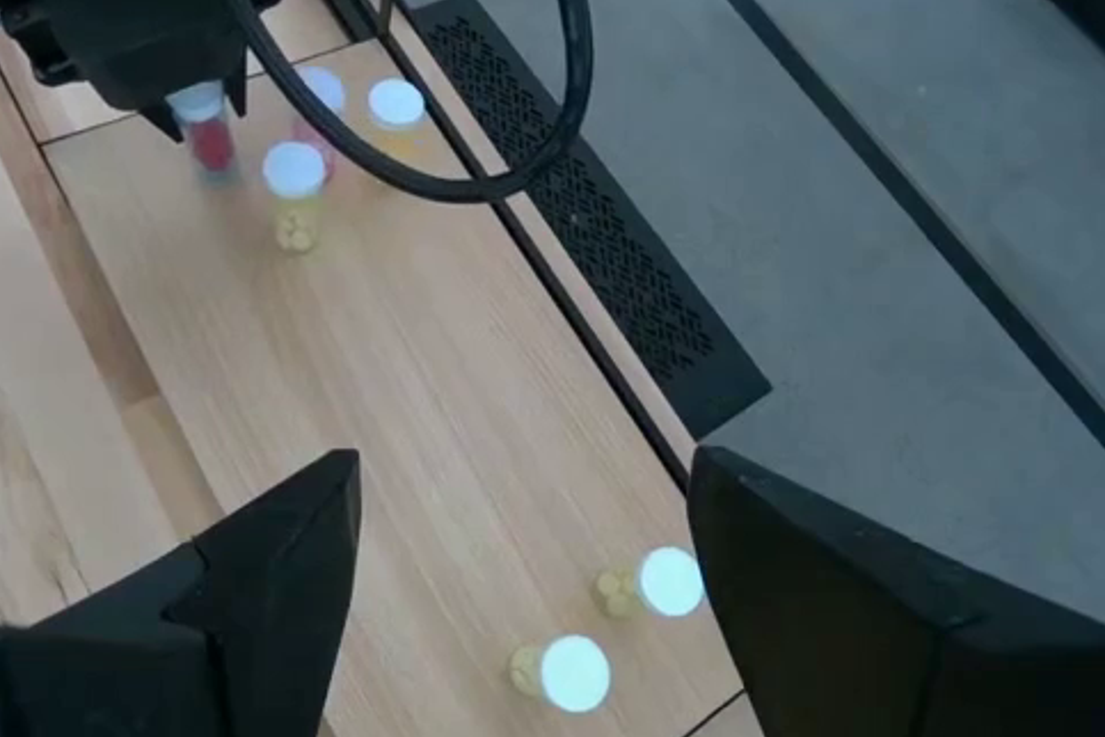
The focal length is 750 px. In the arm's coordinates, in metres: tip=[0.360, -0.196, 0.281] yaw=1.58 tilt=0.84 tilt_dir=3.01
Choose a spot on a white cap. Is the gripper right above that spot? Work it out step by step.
White cap: pixel (671, 582)
Going straight down, the gripper lands at: (397, 642)
Error right in the picture ~ 0.108 m
Error up in the picture ~ 0.022 m
Picture right, in the arm's axes = (cos(yaw), sin(yaw)) = (cos(1.58), sin(1.58)) = (-0.009, 1.000)
Picture up, in the arm's axes = (-sin(yaw), cos(yaw)) = (-1.000, -0.009)
Move = error right * picture right + error up * picture up = 0.108 * (-0.009, 1.000) + 0.022 * (-1.000, -0.009) = (-0.023, 0.108) m
Goal = tip + move = (0.360, -0.196) + (-0.023, 0.108) = (0.337, -0.088) m
Length of the move = sqrt((-0.023)**2 + 0.108**2) = 0.110 m
Lined up (within 0.02 m)? 0.110 >= 0.02, so no
